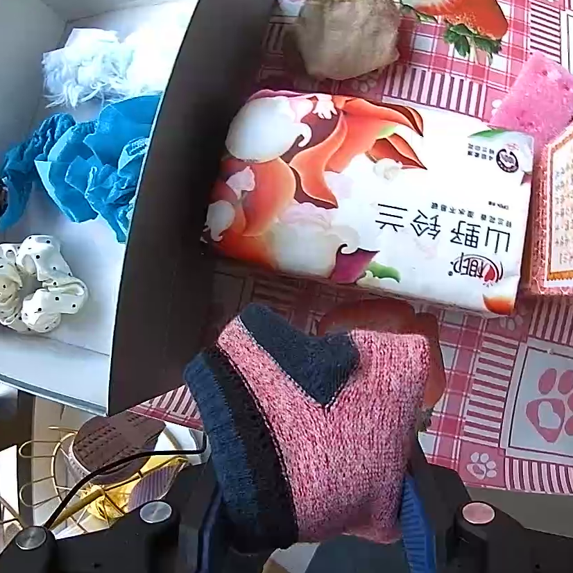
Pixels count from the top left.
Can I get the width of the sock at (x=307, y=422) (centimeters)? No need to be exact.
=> 5cm
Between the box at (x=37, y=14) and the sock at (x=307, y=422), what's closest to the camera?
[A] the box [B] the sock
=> B
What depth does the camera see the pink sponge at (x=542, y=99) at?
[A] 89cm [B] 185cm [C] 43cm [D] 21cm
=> D
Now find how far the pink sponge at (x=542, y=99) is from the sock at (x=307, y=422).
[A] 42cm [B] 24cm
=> B
